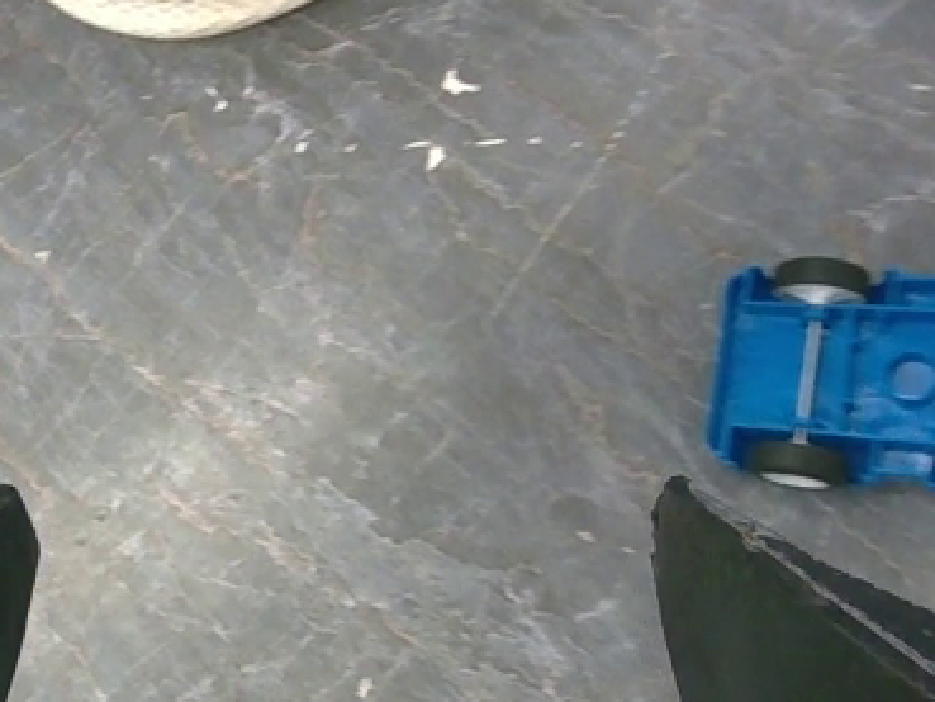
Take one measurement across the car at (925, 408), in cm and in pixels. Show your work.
True size ≈ 5.3 cm
Endpoints: (922, 483), (931, 276)
Size in the image = sqrt((931 - 922)^2 + (483 - 276)^2) = 207 px
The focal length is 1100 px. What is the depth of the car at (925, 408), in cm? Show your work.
Distance from the camera = focal length * true size / size in the image = 1100 * 5.3 / 207 = 28.2 cm
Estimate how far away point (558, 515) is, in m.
0.307
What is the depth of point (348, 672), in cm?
30.7
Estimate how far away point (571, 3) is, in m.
0.340
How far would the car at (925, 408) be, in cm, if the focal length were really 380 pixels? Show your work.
Distance from the camera = focal length * true size / size in the image = 380 * 5.3 / 207 = 9.7 cm
